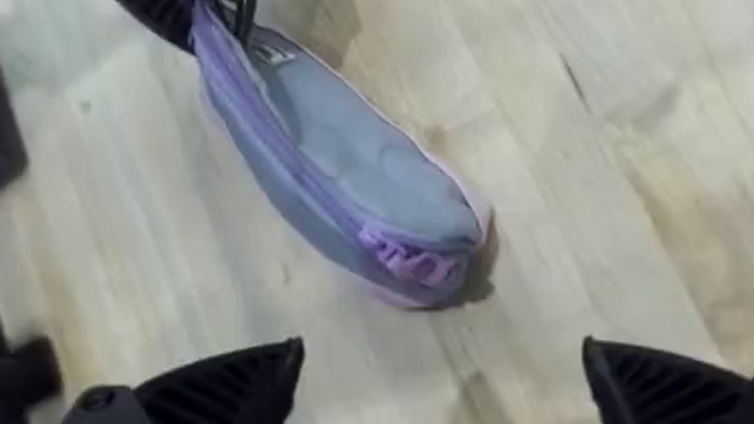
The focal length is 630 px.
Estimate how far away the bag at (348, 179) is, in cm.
32.2
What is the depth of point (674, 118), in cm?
33.6
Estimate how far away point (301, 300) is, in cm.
40.1
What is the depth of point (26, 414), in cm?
46.2
